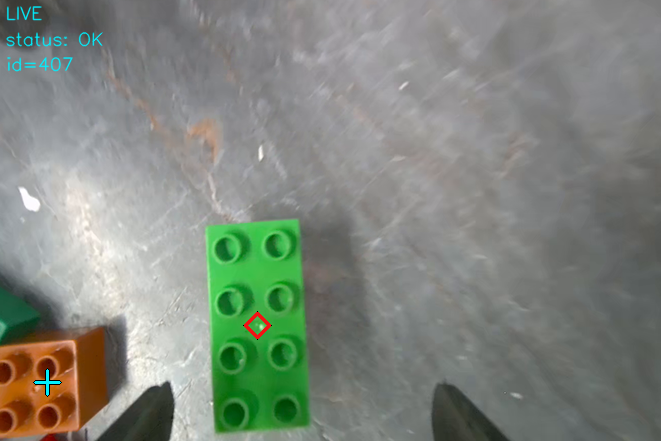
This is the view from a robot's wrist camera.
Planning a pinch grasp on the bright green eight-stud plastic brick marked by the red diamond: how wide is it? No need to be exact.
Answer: approximately 3 cm
